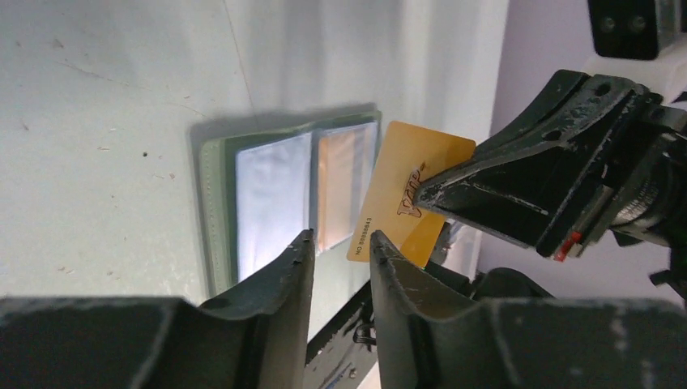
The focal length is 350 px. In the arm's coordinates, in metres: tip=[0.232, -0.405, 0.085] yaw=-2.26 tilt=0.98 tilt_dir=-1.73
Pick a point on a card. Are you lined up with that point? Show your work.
Card: pixel (420, 150)
Where the gripper would land if it went straight down: (243, 198)
Error right in the image ≈ 0.070 m
Error up in the image ≈ 0.022 m
Image right, in the arm's axes = (cos(yaw), sin(yaw)) = (cos(-2.26), sin(-2.26)) = (-0.636, -0.772)
Image up, in the arm's axes = (-sin(yaw), cos(yaw)) = (0.772, -0.636)
Move = error right × image right + error up × image up = 0.070 × (-0.636, -0.772) + 0.022 × (0.772, -0.636) = (-0.028, -0.068) m
Target = tip + move = (0.232, -0.405) + (-0.028, -0.068) = (0.204, -0.473) m
Distance to move = √((-0.028)² + (-0.068)²) = 0.074 m
Lined up (within 0.02 m)? 0.074 ≥ 0.02, so no
